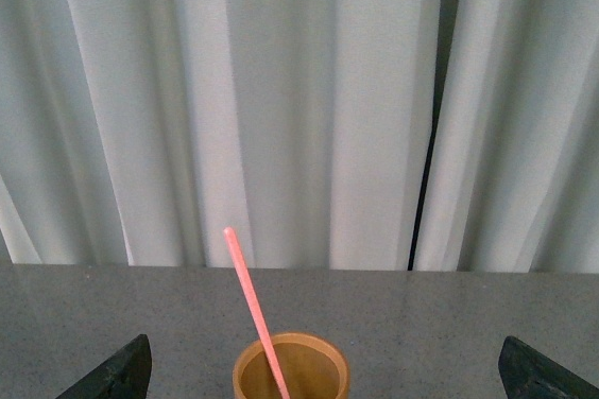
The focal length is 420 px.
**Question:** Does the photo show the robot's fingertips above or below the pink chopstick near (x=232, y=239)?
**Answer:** Below.

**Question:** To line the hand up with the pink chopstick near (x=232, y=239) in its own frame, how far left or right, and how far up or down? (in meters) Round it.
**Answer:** Left: 0.04 meters, down: 0.07 meters.

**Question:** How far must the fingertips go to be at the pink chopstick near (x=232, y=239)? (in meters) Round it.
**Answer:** About 0.21 meters.

